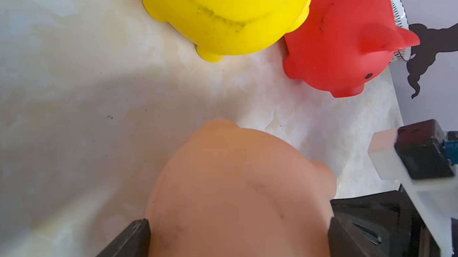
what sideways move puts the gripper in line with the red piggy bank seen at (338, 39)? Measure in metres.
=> 0.092 metres right
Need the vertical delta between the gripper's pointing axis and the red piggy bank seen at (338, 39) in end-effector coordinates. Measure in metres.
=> 0.051 metres up
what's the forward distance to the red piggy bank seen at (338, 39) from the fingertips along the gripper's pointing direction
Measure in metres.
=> 0.141 metres
